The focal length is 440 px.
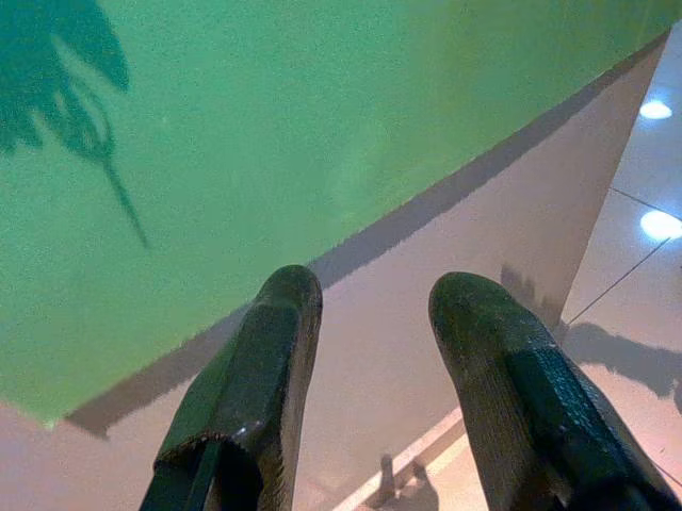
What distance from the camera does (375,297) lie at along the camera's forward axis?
1.176 feet

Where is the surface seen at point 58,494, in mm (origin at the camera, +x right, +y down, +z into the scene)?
(-161, 135, 247)

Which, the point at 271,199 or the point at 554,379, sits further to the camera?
the point at 271,199

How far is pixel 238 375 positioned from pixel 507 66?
29.1cm

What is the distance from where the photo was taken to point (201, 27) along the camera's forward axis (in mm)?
162

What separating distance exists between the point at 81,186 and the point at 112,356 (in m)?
0.09

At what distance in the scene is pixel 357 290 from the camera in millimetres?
336

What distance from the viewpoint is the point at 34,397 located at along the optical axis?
200mm

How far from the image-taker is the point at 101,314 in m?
0.20

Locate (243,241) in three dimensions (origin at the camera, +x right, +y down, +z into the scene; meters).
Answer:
(-0.051, -0.008, 0.225)

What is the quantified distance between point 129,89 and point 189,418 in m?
0.14

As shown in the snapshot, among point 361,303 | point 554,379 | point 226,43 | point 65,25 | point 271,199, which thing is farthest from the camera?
point 361,303

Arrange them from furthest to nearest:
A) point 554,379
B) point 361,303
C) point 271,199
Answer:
1. point 361,303
2. point 271,199
3. point 554,379

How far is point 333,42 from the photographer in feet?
0.65

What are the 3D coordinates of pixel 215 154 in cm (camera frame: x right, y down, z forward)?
(-5.6, -4.4, 19.1)

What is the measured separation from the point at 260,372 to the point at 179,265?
16.0 cm

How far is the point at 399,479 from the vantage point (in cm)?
73.1

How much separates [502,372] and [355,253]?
24.0 centimetres

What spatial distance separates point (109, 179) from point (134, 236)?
0.03m

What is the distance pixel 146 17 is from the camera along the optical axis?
0.491 ft

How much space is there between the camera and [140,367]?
228 millimetres

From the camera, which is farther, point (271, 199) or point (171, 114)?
point (271, 199)

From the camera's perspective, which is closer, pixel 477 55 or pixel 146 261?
pixel 146 261
